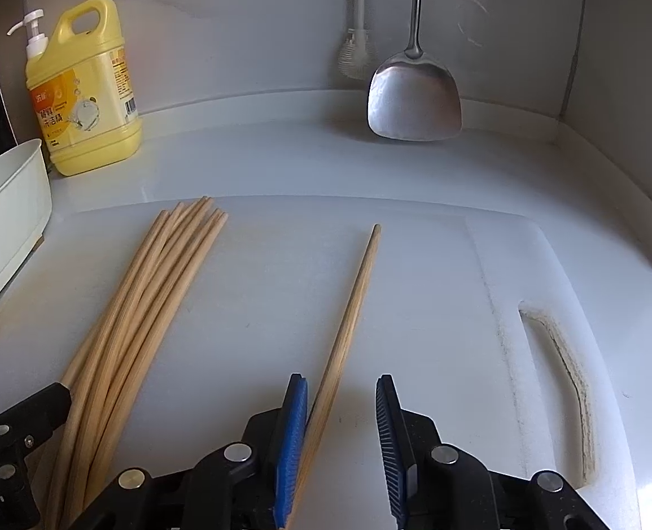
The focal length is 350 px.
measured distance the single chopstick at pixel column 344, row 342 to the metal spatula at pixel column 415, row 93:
268 millimeters
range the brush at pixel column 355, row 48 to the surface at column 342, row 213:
240 millimeters
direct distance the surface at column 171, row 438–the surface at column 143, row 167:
314 millimeters
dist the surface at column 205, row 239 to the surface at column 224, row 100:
276 millimeters
